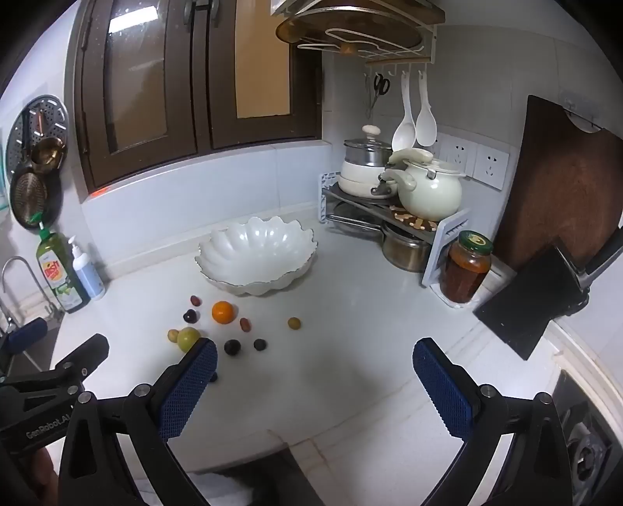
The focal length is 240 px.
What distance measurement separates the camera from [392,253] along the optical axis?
57.6cm

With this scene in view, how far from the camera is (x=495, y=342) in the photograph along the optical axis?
0.375 metres

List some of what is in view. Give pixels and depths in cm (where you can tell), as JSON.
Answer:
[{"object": "yellow-green round fruit", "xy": [189, 339]}, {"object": "empty white scalloped bowl", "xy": [254, 253], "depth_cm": 61.1}, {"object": "jar", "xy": [466, 272], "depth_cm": 41.6}, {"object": "pot rack", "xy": [388, 217], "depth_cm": 52.3}, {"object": "wooden board", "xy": [565, 186]}]

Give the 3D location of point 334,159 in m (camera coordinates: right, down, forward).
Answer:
(0.064, -0.351, 0.720)

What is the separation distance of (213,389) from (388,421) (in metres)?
0.271

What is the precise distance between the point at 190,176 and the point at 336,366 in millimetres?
568

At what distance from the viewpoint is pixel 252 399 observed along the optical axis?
0.313 meters

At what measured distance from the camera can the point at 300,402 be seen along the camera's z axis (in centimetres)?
31.3

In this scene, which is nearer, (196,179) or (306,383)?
(306,383)

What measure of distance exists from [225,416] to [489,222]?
2.204ft

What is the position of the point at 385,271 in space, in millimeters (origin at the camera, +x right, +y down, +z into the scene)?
(171, 10, 566)

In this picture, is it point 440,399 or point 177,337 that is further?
point 177,337

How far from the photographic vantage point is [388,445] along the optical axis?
0.251 metres

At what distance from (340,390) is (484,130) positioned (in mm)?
621

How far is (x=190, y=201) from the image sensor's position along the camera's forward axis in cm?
57.5

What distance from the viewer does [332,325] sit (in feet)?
1.425

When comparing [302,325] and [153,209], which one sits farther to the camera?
[153,209]

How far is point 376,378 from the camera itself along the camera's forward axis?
343mm
